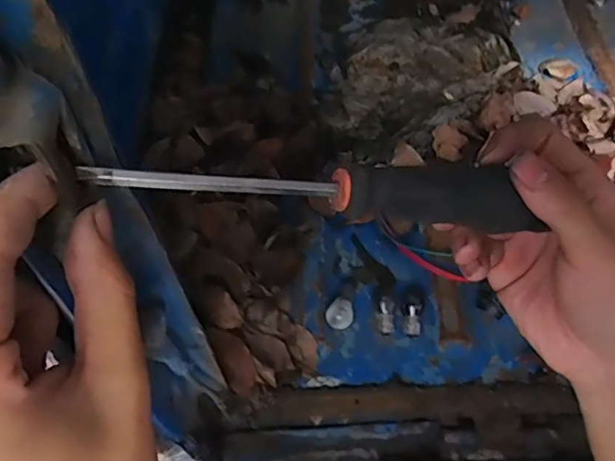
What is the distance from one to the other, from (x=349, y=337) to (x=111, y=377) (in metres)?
0.350

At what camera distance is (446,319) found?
49.5 centimetres

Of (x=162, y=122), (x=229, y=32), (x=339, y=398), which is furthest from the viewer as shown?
(x=229, y=32)

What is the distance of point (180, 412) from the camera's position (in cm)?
39.2

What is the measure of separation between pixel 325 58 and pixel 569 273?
0.528 meters

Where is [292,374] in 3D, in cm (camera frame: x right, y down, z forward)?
(-1.3, 12.3, 46.9)

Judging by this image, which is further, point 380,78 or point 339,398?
point 380,78

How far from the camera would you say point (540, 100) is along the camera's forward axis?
0.634 meters

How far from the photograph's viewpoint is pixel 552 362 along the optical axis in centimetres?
26.4

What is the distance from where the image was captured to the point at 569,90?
65.4 centimetres

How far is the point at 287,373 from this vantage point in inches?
18.43

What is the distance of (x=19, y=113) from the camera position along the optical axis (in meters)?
0.155

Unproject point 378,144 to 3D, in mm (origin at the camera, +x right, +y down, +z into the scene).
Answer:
(79, -95, 593)

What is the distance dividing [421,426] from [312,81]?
0.415 meters

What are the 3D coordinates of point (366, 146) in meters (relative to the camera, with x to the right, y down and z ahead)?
(0.066, -0.092, 0.591)

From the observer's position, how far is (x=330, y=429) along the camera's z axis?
0.476 m

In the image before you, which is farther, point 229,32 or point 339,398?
point 229,32

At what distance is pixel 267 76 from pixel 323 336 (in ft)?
1.138

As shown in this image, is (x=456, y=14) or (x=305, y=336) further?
(x=456, y=14)

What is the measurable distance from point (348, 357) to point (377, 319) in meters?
0.043

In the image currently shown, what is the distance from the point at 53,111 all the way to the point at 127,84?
0.410 metres

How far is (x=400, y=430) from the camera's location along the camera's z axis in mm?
483

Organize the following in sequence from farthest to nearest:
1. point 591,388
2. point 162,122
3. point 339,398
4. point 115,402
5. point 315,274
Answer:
point 162,122
point 315,274
point 339,398
point 591,388
point 115,402
